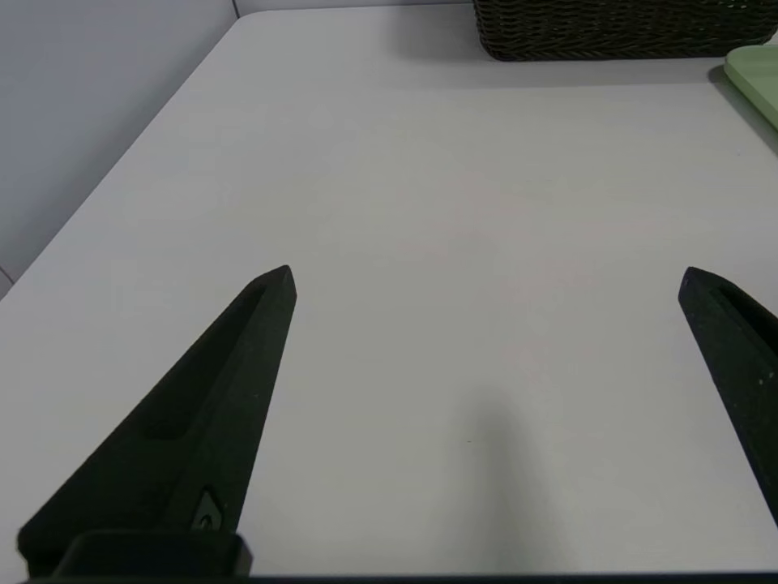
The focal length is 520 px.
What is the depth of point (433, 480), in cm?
18.3
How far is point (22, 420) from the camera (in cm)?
20.7
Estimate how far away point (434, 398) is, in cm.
20.7
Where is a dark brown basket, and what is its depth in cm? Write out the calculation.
Pixel: (532, 29)
Opposite edges: (479, 30), (775, 30)
Size in the image = 775 - 479 = 296 px
Real size ~ 23.7 cm
Depth = focal length * real size / size in the image = 520 * 23.7 / 296 = 41.6 cm
